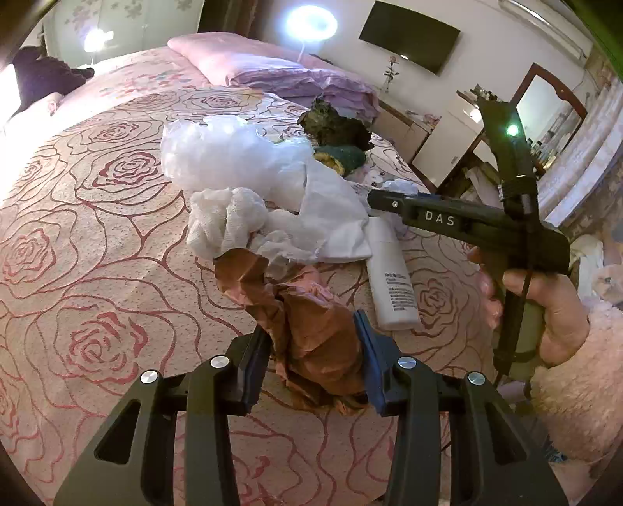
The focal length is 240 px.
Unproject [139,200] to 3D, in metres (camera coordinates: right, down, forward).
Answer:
(-0.143, -0.050, 0.160)

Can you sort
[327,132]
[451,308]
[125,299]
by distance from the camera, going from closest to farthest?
[125,299] → [451,308] → [327,132]

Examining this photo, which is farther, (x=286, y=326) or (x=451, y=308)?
(x=451, y=308)

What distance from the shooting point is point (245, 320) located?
14.2 centimetres

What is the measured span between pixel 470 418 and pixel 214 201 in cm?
15.4

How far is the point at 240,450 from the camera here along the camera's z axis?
0.096 metres

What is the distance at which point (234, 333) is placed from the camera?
0.135 meters

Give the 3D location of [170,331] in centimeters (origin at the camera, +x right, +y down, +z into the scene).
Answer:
(-8.3, 4.3, 12.1)

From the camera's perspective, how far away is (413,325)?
0.165 m

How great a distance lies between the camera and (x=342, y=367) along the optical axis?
88mm

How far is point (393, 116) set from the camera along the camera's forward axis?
1520 mm

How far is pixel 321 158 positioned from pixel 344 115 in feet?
3.125

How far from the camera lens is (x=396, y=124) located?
1537mm

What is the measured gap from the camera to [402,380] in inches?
2.70

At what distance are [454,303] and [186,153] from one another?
275 mm

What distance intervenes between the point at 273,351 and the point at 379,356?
0.146 ft

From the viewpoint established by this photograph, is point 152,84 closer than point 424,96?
Yes

